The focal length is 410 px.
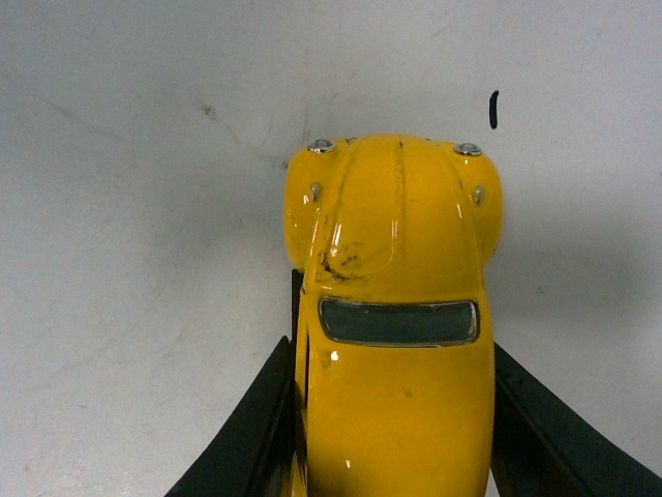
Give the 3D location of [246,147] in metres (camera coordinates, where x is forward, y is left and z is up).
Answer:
(0.107, 0.022, 0.027)

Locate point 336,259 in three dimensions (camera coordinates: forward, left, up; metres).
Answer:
(0.078, -0.001, -0.001)

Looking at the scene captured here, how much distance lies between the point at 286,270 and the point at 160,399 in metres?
0.046

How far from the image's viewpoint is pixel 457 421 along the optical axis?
0.070 metres

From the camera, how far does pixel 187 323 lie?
0.349ft

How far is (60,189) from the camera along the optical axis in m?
0.102

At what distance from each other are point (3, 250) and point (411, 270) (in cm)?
9.9

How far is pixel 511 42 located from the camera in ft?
0.378

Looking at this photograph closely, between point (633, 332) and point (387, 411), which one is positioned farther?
point (633, 332)

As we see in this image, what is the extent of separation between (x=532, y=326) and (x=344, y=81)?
0.086m

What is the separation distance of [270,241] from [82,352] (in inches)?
2.19

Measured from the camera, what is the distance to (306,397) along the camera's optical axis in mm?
75

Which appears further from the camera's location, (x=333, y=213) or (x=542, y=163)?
(x=542, y=163)

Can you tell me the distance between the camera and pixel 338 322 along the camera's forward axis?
75mm

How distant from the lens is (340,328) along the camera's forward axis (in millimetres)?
75

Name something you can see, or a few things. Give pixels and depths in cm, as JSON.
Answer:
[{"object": "windscreen", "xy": [398, 322], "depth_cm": 7.6}]

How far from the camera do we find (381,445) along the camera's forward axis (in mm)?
69

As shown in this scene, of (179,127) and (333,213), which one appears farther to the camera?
(179,127)
